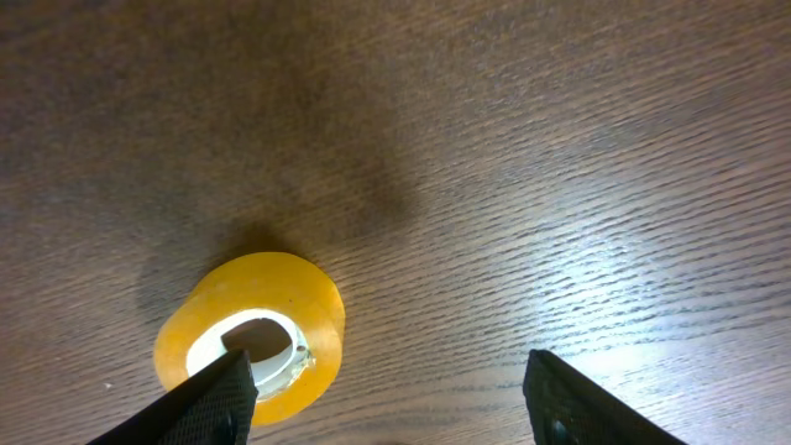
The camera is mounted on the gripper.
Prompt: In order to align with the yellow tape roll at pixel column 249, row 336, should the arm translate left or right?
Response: Left.

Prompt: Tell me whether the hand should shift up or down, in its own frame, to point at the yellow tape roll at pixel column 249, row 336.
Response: Down.

